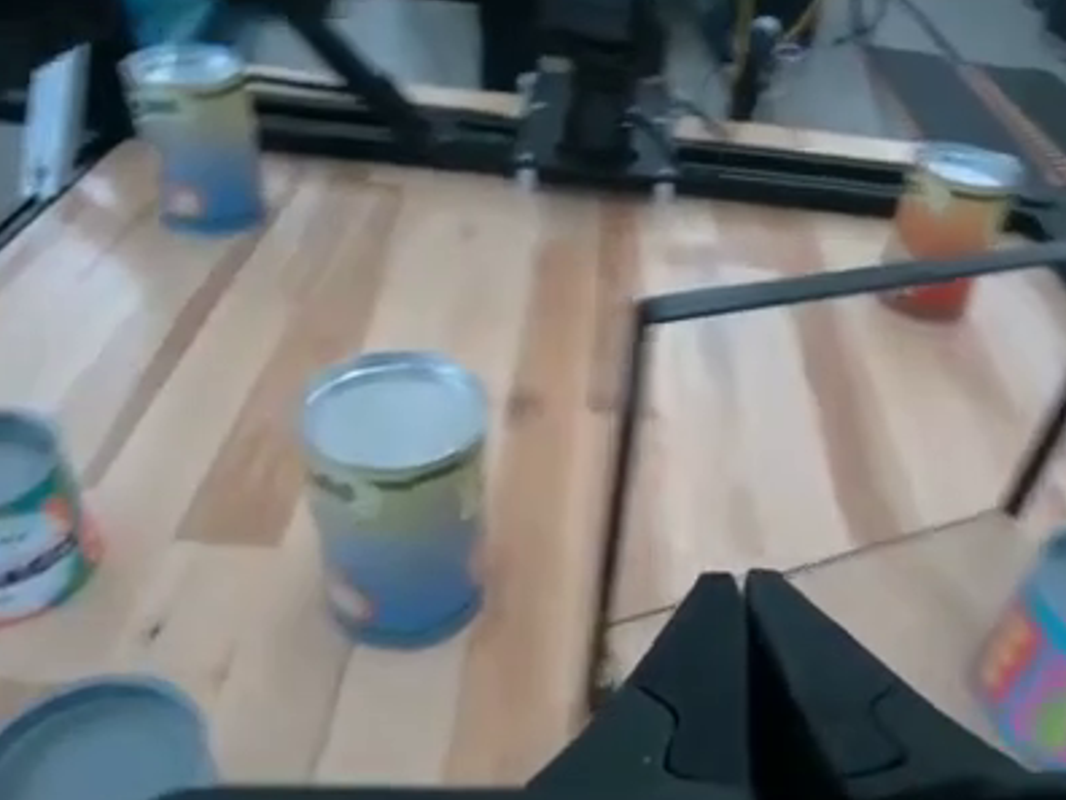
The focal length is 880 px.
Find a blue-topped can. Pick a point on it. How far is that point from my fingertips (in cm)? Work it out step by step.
Where the fingertips would meet: at (722, 616), depth ≈ 10.9 cm
Blue-topped can: at (187, 82), depth ≈ 52.4 cm
Forward = object depth - fingertip depth = 52.4 - 10.9 = 41.5 cm
Right of the fingertips ≈ -28.3 cm
Down from the fingertips ≈ -25.1 cm
Distance = √(forward² + right² + down²) = √(41.5² + (-28.3)² + (-25.1)²) = 56.2 cm
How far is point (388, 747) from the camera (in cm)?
32.3
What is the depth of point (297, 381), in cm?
48.2
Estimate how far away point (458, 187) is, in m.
0.69
